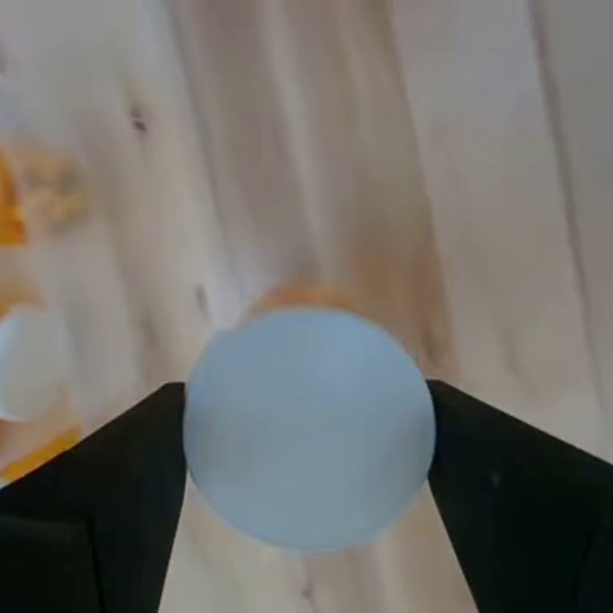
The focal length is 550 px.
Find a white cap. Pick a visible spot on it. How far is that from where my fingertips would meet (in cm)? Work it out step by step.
Where the fingertips would meet: at (310, 408), depth ≈ 11.0 cm
White cap: at (310, 424), depth ≈ 10.0 cm
Forward = object depth - fingertip depth = 10.0 - 11.0 = -1.0 cm
Right of the fingertips ≈ -0.1 cm
Down from the fingertips ≈ 0.1 cm
Distance = sqrt(forward^2 + right^2 + down^2) = sqrt((-1.0)^2 + (-0.1)^2 + 0.1^2) = 1.0 cm
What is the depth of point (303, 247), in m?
0.212
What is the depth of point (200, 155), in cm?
21.7
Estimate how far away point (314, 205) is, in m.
0.209
